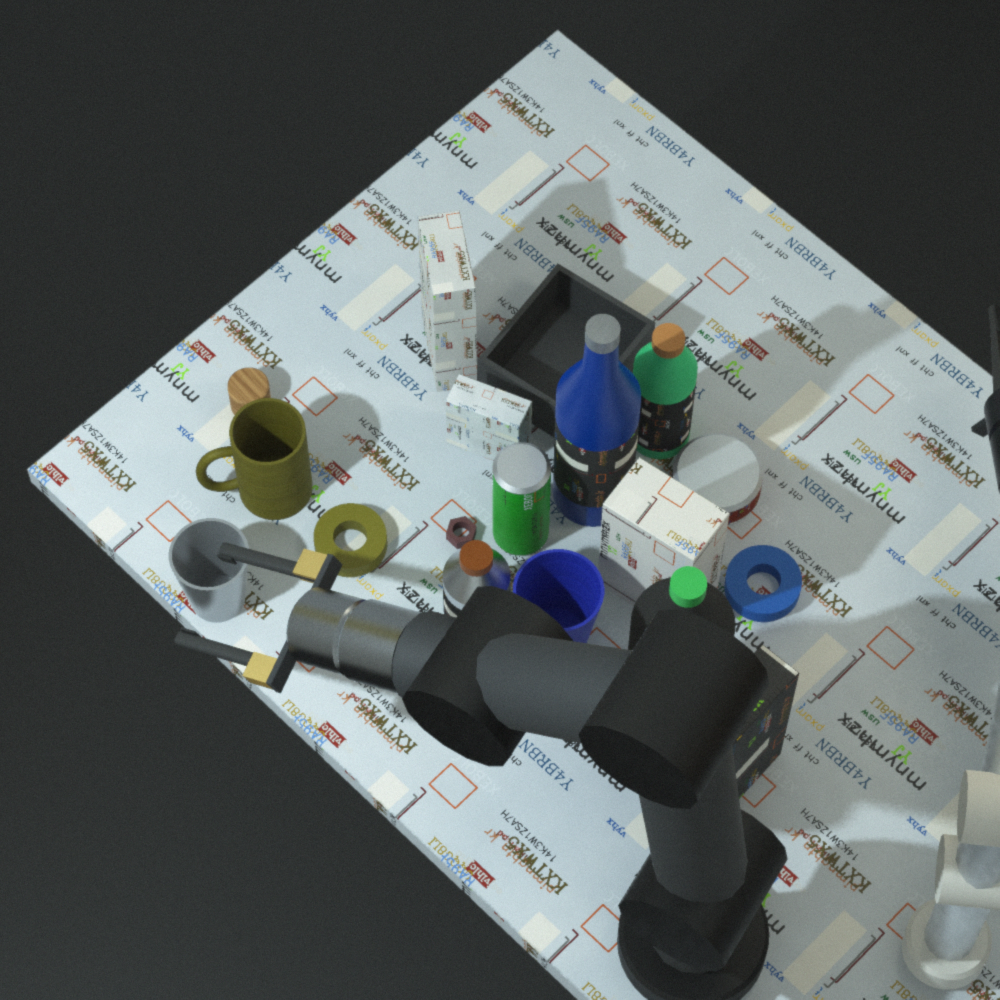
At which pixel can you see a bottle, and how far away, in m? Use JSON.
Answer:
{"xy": [594, 425], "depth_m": 2.511}

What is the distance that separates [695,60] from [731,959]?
1.702 meters

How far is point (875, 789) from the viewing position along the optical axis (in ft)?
8.397

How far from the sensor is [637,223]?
2837 millimetres

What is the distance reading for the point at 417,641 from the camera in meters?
2.297

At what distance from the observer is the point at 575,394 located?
8.209 feet

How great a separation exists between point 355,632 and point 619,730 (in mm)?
365

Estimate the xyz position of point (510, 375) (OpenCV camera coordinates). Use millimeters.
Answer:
(10, -118, 2687)

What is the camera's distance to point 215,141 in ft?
12.374

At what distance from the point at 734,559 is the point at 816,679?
0.136m

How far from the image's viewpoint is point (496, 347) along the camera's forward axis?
8.876 feet

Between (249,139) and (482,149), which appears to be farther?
(249,139)

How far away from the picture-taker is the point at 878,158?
3.760 m

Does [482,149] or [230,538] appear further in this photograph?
[482,149]

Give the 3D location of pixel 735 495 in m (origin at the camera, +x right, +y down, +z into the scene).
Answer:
(0.220, -0.004, 2.657)

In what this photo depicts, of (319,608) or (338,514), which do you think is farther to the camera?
(338,514)

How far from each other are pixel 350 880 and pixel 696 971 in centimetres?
92.3

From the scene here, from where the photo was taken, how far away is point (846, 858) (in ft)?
8.298
